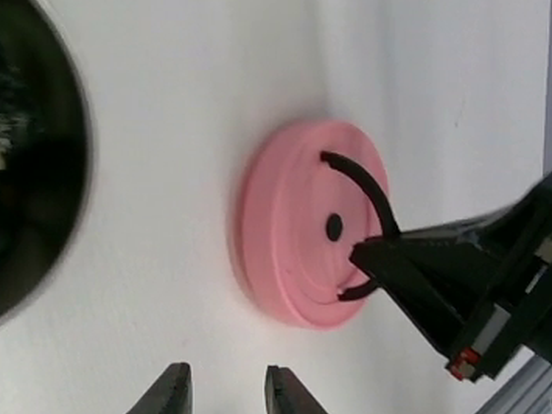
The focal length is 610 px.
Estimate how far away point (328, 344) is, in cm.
41.3
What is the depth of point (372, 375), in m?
0.46
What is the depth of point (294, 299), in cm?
34.4
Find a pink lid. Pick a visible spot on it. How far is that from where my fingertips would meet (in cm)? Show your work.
Where the fingertips would meet: at (232, 378), depth ≈ 14.9 cm
Pink lid: at (305, 215), depth ≈ 33.8 cm
Forward = object depth - fingertip depth = 33.8 - 14.9 = 18.9 cm
Right of the fingertips ≈ 3.8 cm
Down from the fingertips ≈ -6.6 cm
Distance = sqrt(forward^2 + right^2 + down^2) = sqrt(18.9^2 + 3.8^2 + (-6.6)^2) = 20.4 cm
